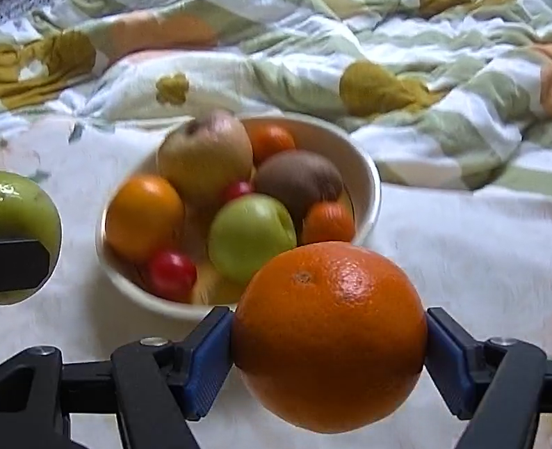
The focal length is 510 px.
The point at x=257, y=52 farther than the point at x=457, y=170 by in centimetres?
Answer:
The point at x=257, y=52 is farther by 35.2 centimeters.
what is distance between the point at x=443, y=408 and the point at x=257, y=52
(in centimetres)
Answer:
That's roughly 82.5 centimeters.
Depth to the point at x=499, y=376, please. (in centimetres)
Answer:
8.1 centimeters or so.
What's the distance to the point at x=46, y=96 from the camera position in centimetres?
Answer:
About 101.1 centimeters.
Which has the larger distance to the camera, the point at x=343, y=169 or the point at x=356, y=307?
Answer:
I'd go with the point at x=343, y=169.
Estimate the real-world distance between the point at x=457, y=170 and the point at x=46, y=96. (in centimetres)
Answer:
It's about 85.0 centimeters.
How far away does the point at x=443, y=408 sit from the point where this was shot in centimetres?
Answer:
25.2 centimeters.
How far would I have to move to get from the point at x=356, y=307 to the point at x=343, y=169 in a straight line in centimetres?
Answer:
Around 26.2 centimeters, point to point.
